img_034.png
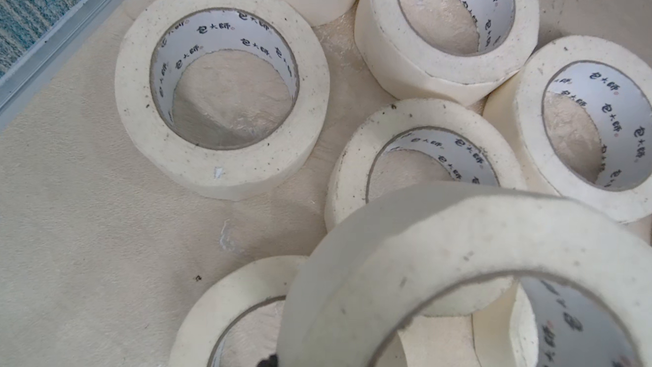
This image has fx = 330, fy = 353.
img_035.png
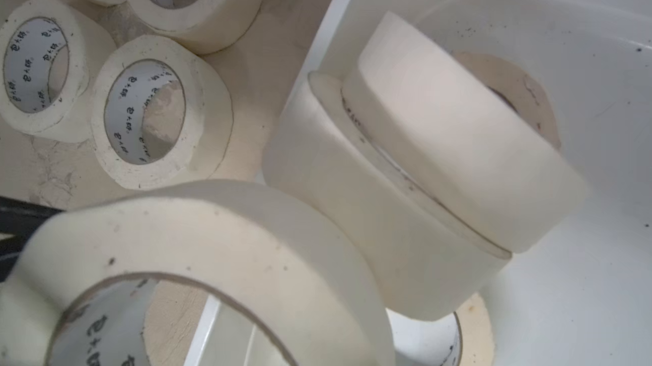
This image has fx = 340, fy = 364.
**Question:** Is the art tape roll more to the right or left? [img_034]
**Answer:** left

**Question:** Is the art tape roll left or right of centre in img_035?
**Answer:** right

